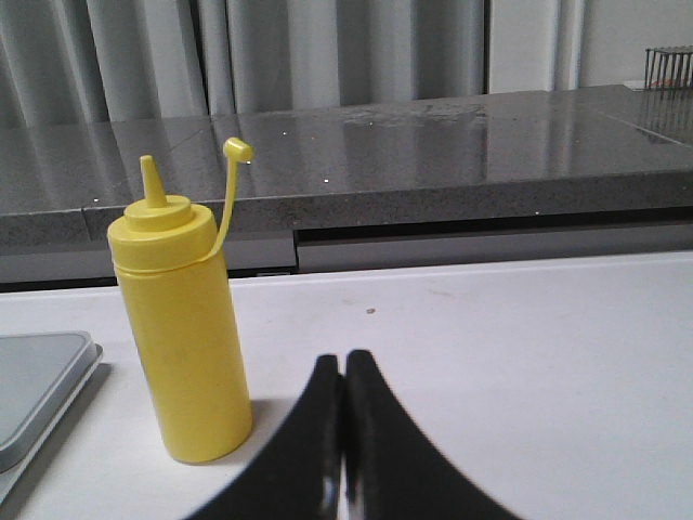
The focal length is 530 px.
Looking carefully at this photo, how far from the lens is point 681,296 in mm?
506

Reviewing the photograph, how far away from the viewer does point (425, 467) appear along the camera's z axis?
7.2 centimetres

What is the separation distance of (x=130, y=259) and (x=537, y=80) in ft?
3.297

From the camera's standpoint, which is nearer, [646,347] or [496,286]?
[646,347]

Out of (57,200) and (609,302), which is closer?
(609,302)

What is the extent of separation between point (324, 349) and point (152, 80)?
0.920 meters

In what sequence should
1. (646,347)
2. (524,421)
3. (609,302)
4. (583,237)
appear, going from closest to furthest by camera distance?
(524,421)
(646,347)
(609,302)
(583,237)

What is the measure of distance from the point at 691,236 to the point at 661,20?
2.228ft

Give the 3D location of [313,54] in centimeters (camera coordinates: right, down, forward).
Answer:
(-6.3, -41.0, 113.9)

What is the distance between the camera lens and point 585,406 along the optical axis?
380 millimetres

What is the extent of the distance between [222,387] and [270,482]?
0.951 feet

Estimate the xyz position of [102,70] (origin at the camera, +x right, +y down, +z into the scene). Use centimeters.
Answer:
(-50.5, -37.0, 112.8)

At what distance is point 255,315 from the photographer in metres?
0.537

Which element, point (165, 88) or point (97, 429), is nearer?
point (97, 429)

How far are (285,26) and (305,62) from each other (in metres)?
0.084

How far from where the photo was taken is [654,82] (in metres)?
1.012

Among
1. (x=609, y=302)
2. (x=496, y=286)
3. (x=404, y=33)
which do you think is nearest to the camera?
(x=609, y=302)

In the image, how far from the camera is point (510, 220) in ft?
1.992

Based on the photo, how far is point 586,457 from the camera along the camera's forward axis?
0.338m

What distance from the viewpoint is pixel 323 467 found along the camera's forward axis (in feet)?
0.236

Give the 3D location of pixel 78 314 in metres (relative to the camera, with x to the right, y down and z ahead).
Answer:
(-0.281, 0.071, 0.571)

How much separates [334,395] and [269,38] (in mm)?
1153

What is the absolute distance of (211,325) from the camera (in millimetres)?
325
